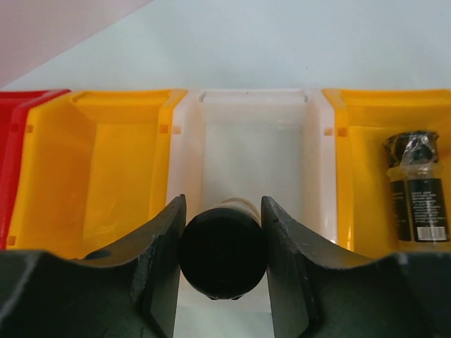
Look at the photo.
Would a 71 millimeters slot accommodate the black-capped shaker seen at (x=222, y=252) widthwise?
Yep

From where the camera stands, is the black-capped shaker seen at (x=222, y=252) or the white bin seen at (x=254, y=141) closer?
The black-capped shaker is closest.

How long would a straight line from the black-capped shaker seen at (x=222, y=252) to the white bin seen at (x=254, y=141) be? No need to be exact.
About 17 centimeters.

